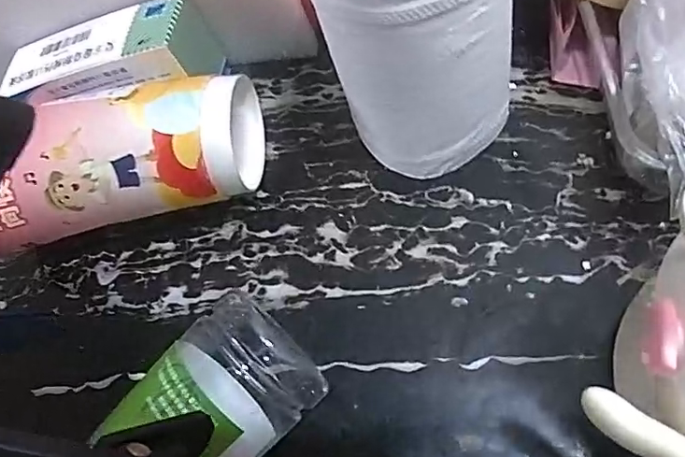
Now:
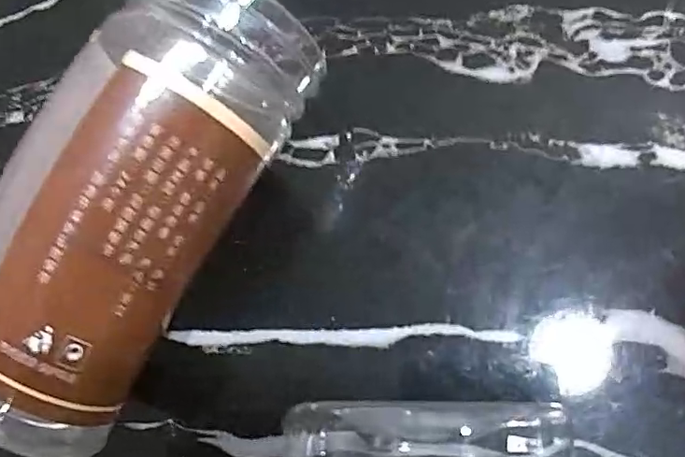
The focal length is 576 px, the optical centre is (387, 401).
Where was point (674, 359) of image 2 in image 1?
out of view
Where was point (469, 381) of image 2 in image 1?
out of view
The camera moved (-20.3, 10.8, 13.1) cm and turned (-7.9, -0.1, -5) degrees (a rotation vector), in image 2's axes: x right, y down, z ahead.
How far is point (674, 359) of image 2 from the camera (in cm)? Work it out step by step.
In image 1: out of view, so can't triangulate
Depth: about 13.7 cm
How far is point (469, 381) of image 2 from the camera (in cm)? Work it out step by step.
In image 1: out of view, so can't triangulate
Depth: about 14.5 cm
